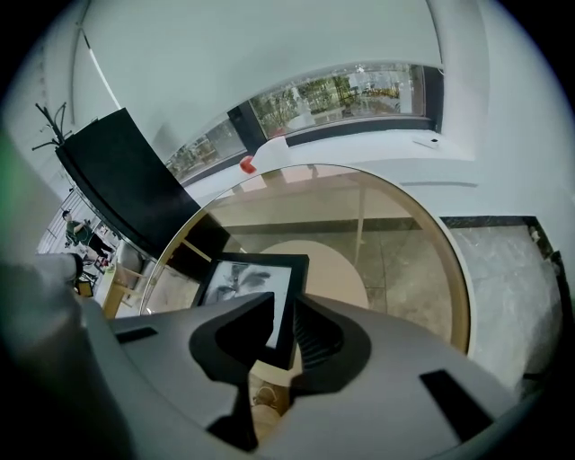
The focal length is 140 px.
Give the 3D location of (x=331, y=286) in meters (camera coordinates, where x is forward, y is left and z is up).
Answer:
(0.361, -0.128, -0.166)

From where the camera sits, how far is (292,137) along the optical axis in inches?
24.00

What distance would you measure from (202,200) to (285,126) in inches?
25.42

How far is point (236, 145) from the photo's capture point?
82.3 centimetres

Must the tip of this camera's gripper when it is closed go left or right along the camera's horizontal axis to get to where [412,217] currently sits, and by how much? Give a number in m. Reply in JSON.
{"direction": "right", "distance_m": 0.202}

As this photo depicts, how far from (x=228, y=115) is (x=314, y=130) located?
1.385 ft

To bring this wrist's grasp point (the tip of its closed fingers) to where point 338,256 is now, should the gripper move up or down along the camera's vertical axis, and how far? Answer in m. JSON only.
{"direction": "down", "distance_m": 0.036}

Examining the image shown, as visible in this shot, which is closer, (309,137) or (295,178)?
(295,178)

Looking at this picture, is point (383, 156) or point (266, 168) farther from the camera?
point (266, 168)

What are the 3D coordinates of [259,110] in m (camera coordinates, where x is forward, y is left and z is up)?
(0.586, 0.149, 0.627)

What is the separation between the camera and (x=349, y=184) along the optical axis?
0.888 feet

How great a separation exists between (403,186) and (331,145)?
0.322 m

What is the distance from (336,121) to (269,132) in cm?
38.2

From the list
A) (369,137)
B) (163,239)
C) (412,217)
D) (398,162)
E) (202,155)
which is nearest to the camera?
(412,217)

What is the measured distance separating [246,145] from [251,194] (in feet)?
1.399

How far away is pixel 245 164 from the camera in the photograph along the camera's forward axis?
56.5 cm

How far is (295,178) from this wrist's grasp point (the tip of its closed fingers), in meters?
0.303

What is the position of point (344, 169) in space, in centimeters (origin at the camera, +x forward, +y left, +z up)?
(26.0, -12.0, 12.4)

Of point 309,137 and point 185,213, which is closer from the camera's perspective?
point 309,137

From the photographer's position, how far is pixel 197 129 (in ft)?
1.803

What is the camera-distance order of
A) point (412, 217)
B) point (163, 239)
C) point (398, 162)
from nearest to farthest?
point (412, 217), point (398, 162), point (163, 239)

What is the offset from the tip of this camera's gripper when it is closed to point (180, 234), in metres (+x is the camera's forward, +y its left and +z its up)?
(0.243, 0.317, 0.035)

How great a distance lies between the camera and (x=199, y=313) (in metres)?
0.060

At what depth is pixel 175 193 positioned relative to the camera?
24.15 inches

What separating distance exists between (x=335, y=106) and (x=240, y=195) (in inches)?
26.87

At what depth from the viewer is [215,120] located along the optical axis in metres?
0.510

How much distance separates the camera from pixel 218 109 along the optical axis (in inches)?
18.08
